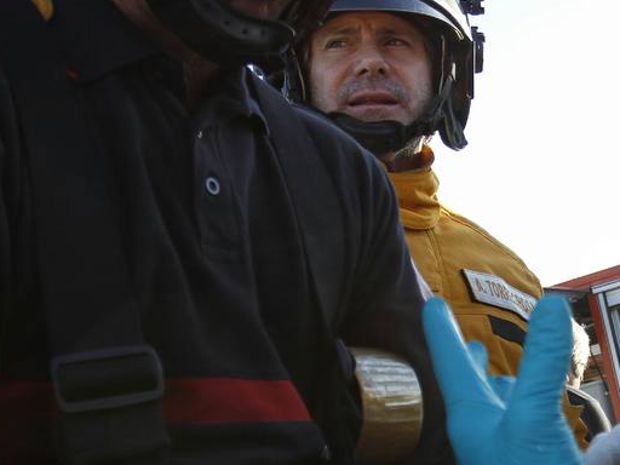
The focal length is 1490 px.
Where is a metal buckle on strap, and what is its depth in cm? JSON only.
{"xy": [107, 378], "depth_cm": 82.6}
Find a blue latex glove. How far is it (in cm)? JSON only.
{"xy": [515, 414], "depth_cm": 86.9}
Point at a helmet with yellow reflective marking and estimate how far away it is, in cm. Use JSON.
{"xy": [435, 16], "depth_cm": 178.0}
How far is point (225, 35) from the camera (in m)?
0.981
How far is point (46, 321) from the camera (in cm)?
83.6
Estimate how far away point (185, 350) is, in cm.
88.9
